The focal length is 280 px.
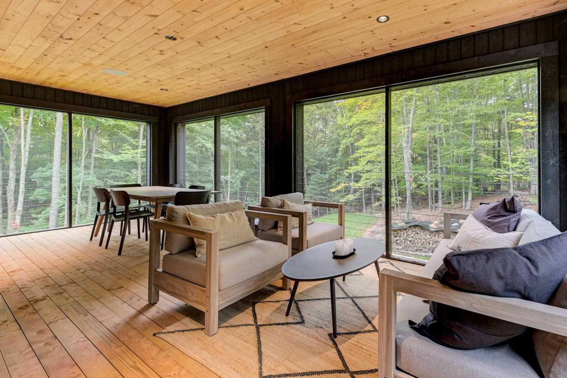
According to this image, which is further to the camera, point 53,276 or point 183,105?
point 183,105

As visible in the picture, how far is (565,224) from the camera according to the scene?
2516mm

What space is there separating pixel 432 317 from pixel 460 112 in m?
2.67

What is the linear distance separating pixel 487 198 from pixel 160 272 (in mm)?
3237

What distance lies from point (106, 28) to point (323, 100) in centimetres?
268

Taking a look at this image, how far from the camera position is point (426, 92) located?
3283 mm

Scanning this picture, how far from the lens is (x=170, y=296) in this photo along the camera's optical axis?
98.3 inches

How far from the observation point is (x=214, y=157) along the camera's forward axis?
5594 mm

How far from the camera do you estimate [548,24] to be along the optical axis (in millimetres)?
2541

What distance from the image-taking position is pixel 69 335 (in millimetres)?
1913

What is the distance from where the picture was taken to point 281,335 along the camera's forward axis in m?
1.93

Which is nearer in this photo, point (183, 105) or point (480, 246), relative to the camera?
point (480, 246)

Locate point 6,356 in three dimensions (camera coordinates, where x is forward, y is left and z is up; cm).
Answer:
(170, 166, -100)

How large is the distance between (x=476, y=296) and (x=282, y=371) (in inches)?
43.7

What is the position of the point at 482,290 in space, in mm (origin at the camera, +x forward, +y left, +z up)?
(989, -692, -354)

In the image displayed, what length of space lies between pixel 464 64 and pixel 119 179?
6.25 meters

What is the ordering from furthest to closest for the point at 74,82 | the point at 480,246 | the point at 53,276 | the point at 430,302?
the point at 74,82
the point at 53,276
the point at 480,246
the point at 430,302

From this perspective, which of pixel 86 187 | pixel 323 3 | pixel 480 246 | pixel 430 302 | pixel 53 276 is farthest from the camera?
pixel 86 187

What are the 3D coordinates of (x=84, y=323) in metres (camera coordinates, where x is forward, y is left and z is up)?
(2.06, 1.45, -0.98)

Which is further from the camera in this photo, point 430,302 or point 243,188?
point 243,188

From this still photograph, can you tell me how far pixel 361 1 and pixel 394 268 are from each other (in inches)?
105

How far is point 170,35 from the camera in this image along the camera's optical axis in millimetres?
2939

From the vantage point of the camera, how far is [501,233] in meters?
2.02
